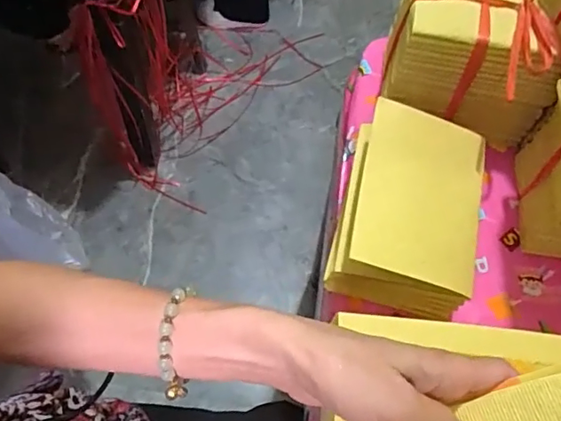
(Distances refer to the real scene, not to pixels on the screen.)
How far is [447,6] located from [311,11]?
131.4cm

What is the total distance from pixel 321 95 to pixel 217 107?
31.2 cm

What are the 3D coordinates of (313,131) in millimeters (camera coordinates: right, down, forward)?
(96, -226, 1495)

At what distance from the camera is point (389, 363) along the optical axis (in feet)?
0.869

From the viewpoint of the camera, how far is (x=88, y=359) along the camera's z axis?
32.2cm

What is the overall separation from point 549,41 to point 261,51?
1239 mm

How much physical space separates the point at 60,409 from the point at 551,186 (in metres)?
0.531

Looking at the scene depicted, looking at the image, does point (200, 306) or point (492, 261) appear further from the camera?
point (492, 261)

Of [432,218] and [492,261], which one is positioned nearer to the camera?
[432,218]

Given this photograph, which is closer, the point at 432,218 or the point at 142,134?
the point at 432,218

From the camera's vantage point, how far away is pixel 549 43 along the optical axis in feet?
1.558

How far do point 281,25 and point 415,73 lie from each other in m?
1.245

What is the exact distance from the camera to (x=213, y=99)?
1.524m

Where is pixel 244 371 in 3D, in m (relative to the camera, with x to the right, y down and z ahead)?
(-0.020, 0.091, 0.293)

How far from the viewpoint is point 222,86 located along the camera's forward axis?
5.110ft

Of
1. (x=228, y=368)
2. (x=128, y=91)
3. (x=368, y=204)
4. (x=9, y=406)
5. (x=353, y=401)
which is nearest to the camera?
(x=353, y=401)

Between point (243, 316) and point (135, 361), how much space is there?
76 mm

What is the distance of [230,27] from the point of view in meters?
1.631

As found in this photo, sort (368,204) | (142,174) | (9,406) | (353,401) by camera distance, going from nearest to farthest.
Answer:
(353,401) < (368,204) < (9,406) < (142,174)

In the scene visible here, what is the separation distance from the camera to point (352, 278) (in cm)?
46.4

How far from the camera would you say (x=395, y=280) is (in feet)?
1.466

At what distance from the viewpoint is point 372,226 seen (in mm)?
427

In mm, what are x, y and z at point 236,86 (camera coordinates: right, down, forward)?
(-132, -373, 1564)
